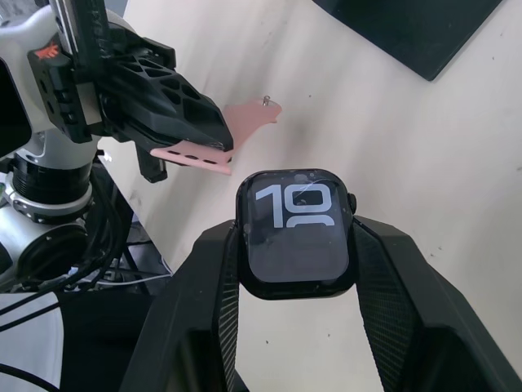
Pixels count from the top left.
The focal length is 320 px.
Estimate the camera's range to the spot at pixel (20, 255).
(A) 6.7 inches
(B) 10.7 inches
(B)
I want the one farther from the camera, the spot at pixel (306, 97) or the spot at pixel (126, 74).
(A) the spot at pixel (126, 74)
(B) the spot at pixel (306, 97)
(B)
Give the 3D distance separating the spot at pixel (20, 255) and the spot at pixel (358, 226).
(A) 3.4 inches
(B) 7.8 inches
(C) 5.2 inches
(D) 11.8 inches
(D)
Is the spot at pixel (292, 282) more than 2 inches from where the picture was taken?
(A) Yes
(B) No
(A)
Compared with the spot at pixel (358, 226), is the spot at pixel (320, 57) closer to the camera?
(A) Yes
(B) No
(B)
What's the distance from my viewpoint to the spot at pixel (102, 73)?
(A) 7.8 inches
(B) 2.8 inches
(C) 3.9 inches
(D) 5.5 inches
(D)
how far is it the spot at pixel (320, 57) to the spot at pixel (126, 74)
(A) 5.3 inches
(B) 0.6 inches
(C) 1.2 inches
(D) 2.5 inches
(A)
